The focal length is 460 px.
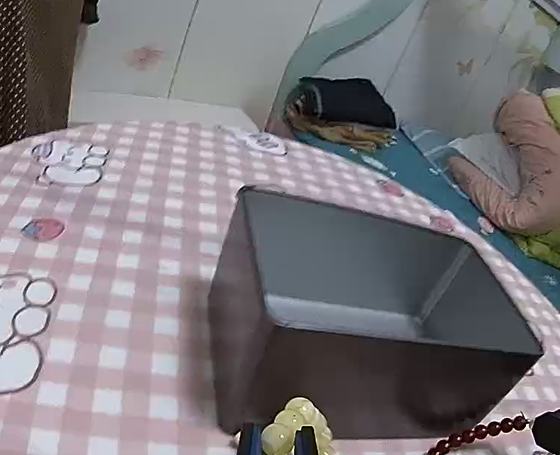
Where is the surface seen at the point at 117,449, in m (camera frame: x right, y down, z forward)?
(-0.064, 0.084, 0.153)

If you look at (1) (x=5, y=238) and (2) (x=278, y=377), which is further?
(1) (x=5, y=238)

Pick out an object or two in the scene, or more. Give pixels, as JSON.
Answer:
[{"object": "grey box", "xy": [372, 322]}]

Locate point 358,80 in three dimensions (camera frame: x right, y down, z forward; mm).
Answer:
(275, -532, 1551)

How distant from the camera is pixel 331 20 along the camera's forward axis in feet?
4.944

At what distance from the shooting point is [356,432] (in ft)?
0.629

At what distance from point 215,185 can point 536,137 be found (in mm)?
1375

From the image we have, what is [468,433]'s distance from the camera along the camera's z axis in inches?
8.10

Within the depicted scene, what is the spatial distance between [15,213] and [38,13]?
0.617 meters

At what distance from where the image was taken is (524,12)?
5.379ft

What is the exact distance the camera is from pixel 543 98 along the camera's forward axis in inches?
54.92

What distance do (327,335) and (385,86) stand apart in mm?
1718

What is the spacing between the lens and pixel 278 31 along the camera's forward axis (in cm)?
148.4

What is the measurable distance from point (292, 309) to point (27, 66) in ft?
2.101

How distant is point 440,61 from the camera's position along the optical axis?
1.704m

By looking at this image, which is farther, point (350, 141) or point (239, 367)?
point (350, 141)

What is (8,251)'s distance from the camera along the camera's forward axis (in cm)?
22.5

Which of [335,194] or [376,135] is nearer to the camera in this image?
[335,194]
